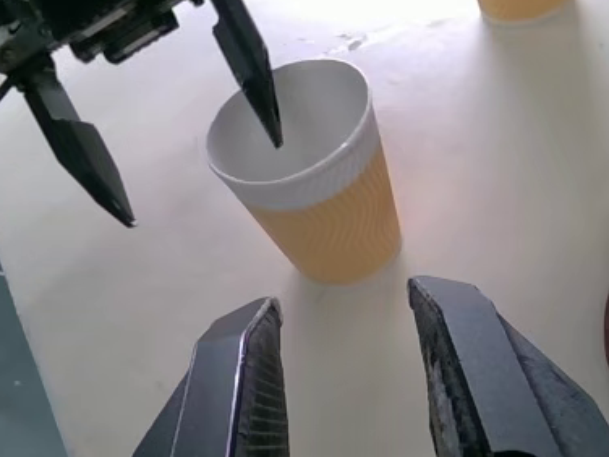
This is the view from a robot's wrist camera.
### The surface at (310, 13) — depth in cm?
About 48.3 cm.

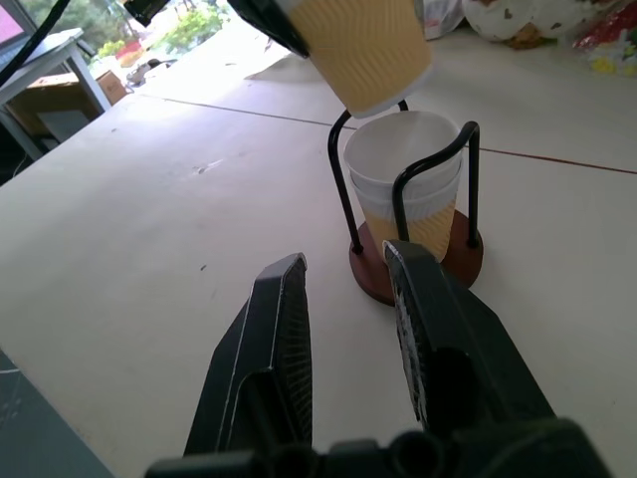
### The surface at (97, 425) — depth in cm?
About 26.2 cm.

